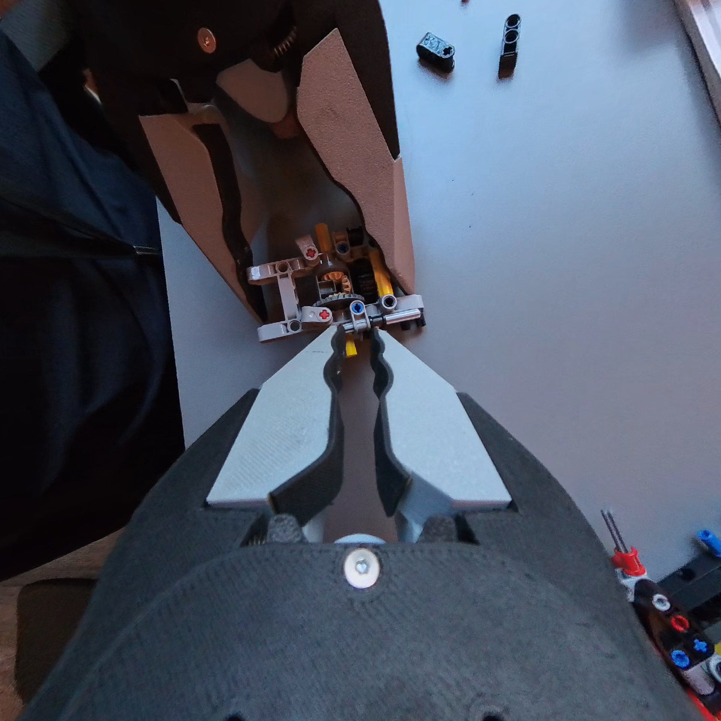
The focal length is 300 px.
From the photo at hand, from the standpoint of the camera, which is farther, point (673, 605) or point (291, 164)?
point (291, 164)

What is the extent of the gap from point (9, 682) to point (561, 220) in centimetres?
230.6

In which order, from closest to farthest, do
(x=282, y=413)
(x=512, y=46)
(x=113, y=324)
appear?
(x=282, y=413)
(x=512, y=46)
(x=113, y=324)

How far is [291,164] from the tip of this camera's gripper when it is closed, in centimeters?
12.4

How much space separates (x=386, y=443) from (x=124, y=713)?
0.058 metres

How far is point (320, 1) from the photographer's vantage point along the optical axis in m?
0.092

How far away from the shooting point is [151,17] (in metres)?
0.095

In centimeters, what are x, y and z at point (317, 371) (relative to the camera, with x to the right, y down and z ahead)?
(-1.5, 0.4, 10.3)

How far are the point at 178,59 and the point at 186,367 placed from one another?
158 mm

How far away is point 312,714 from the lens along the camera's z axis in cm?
3.7

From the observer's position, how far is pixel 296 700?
0.123 feet

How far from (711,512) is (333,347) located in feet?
0.556

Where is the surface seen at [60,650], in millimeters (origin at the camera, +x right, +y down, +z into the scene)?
(-246, 238, 248)

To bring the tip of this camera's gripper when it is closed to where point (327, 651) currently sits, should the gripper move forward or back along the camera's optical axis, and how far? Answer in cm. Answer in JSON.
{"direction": "back", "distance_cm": 11.2}

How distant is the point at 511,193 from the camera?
154mm

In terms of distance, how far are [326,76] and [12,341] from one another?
223 millimetres

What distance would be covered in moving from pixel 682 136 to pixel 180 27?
0.205 m

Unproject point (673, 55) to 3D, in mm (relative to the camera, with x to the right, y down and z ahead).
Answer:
(143, -139, 138)

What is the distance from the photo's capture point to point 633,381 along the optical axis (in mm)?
135

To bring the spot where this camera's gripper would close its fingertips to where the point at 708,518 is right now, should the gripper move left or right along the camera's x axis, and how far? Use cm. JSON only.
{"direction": "right", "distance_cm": 14.4}

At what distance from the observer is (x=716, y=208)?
0.130 metres

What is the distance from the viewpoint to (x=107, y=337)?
0.215m

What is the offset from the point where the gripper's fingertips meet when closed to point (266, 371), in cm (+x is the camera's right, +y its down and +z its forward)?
(-5.7, 2.1, 3.4)

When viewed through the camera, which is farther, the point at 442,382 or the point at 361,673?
the point at 442,382

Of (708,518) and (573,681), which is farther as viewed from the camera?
(708,518)

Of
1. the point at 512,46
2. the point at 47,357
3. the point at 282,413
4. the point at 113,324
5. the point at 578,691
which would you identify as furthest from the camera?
the point at 113,324

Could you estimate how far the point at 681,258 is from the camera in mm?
133
